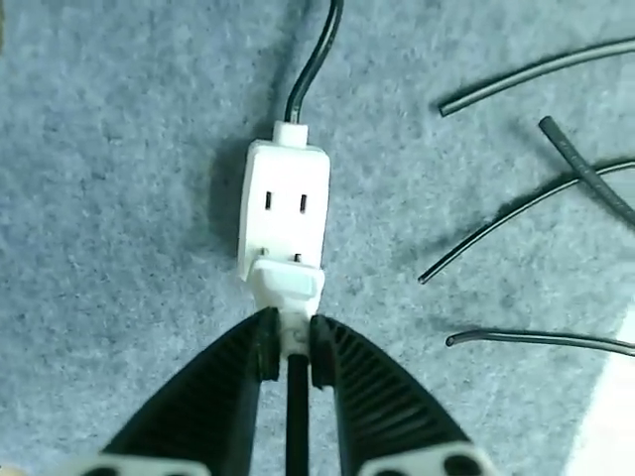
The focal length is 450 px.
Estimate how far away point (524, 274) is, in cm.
19.5
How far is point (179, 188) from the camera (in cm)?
16.2
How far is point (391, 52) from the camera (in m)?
0.156
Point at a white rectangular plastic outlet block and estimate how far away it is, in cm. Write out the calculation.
Location: (285, 187)
Opposite edges: (241, 208), (325, 217)
Apparent size = √((325 − 241)² + (217 − 208)²) = 84 px
Physical size ≈ 2.9 cm
Depth = focal length × physical size ÷ apparent size = 450 × 2.9 ÷ 84 = 15.5 cm
